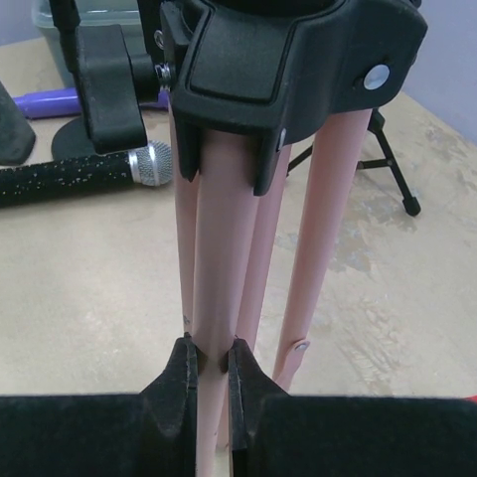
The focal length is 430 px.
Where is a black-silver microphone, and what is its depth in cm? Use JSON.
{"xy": [4, 188], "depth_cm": 45.5}
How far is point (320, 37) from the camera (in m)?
0.078
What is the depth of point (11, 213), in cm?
47.2
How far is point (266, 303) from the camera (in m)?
0.412
